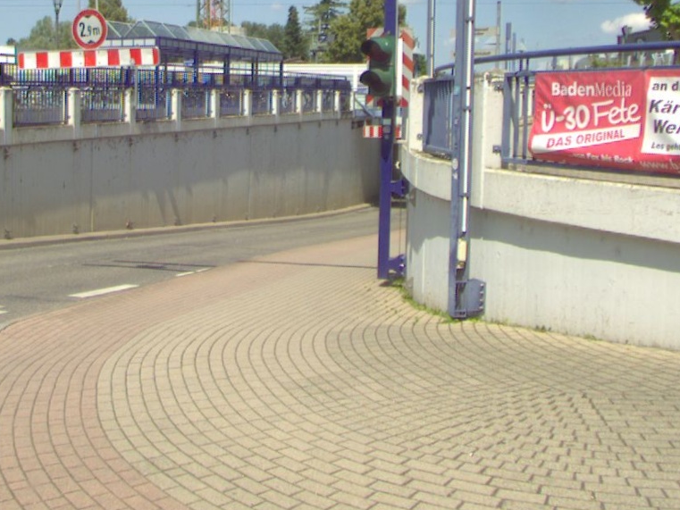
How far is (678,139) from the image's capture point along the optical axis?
637cm

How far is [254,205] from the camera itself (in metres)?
30.8

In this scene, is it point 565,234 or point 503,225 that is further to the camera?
point 503,225

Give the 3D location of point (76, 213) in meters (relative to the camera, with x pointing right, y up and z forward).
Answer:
(-6.33, 0.93, 20.48)

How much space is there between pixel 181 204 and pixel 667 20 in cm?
1485

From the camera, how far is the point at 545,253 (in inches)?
297

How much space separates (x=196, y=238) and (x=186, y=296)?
12.2m

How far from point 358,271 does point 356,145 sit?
28766mm

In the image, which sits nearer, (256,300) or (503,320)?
(503,320)

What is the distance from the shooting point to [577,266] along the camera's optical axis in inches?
286

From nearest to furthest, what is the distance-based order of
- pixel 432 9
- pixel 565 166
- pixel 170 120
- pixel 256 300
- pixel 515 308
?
1. pixel 565 166
2. pixel 515 308
3. pixel 256 300
4. pixel 432 9
5. pixel 170 120

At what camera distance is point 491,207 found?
7.98m

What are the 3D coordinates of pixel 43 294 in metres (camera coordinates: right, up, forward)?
(-3.91, -0.53, 11.23)

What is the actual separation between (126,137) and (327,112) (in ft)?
53.4

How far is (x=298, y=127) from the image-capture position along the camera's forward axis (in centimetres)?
3451

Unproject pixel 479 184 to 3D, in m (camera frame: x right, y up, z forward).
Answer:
(1.19, 0.62, 8.14)

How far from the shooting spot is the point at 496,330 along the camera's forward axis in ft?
25.7

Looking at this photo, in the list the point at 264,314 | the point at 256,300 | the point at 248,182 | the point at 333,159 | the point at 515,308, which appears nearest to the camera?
the point at 515,308

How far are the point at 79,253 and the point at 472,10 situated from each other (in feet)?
37.9

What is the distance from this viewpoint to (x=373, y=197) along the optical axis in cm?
4726

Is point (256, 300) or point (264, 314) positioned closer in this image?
point (264, 314)

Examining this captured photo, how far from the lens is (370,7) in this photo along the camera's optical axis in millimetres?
68007

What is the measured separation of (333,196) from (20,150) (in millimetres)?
22602
